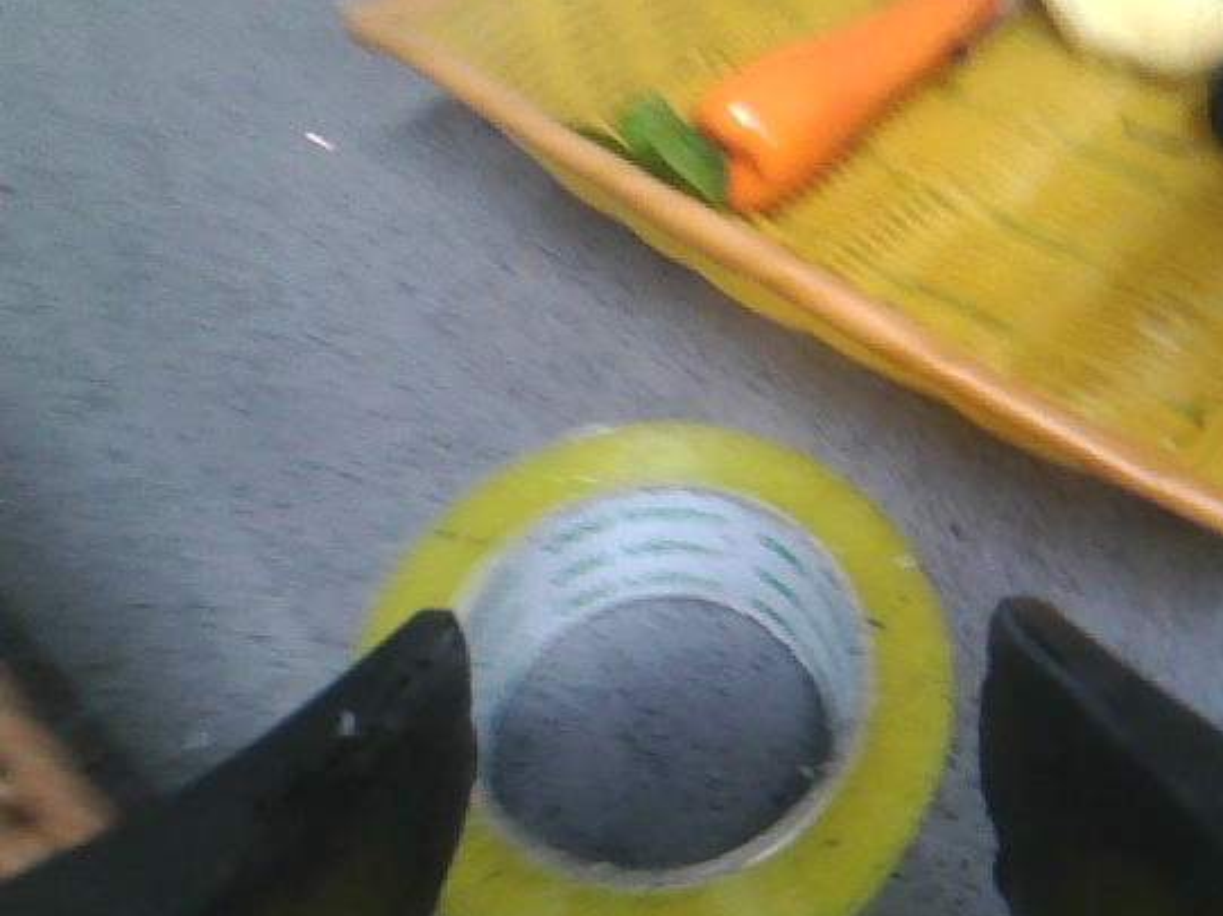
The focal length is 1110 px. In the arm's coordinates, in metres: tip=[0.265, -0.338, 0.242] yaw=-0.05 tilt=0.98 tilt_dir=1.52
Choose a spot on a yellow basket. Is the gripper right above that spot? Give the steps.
Yellow basket: pixel (1183, 322)
Spot straight below the gripper: (697, 910)
Error right in the picture ≈ 0.137 m
Error up in the picture ≈ 0.172 m
Picture right, in the arm's axes = (cos(yaw), sin(yaw)) = (cos(-0.05), sin(-0.05)) = (0.999, -0.050)
Picture up, in the arm's axes = (-sin(yaw), cos(yaw)) = (0.050, 0.999)
Move = error right × picture right + error up × picture up = 0.137 × (0.999, -0.050) + 0.172 × (0.050, 0.999) = (0.145, 0.165) m
Goal = tip + move = (0.265, -0.338) + (0.145, 0.165) = (0.410, -0.173) m
Length of the move = √(0.145² + 0.165²) = 0.220 m
Lined up (within 0.02 m)? 0.220 ≥ 0.02, so no
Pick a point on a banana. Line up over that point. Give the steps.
Banana: pixel (1126, 1)
Spot straight below the gripper: (697, 910)
Error right in the picture ≈ 0.138 m
Error up in the picture ≈ 0.298 m
Picture right, in the arm's axes = (cos(yaw), sin(yaw)) = (cos(-0.05), sin(-0.05)) = (0.999, -0.050)
Picture up, in the arm's axes = (-sin(yaw), cos(yaw)) = (0.050, 0.999)
Move = error right × picture right + error up × picture up = 0.138 × (0.999, -0.050) + 0.298 × (0.050, 0.999) = (0.153, 0.291) m
Goal = tip + move = (0.265, -0.338) + (0.153, 0.291) = (0.418, -0.047) m
Length of the move = √(0.153² + 0.291²) = 0.329 m
Already lined up (within 0.02 m)? 0.329 ≥ 0.02, so no
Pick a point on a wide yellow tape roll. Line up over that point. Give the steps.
Wide yellow tape roll: pixel (600, 521)
Spot straight below the gripper: (697, 910)
Error right in the picture ≈ -0.023 m
Error up in the picture ≈ 0.082 m
Picture right, in the arm's axes = (cos(yaw), sin(yaw)) = (cos(-0.05), sin(-0.05)) = (0.999, -0.050)
Picture up, in the arm's axes = (-sin(yaw), cos(yaw)) = (0.050, 0.999)
Move = error right × picture right + error up × picture up = -0.023 × (0.999, -0.050) + 0.082 × (0.050, 0.999) = (-0.019, 0.083) m
Goal = tip + move = (0.265, -0.338) + (-0.019, 0.083) = (0.246, -0.255) m
Length of the move = √((-0.019)² + 0.083²) = 0.085 m
Already lined up (within 0.02 m)? 0.085 ≥ 0.02, so no
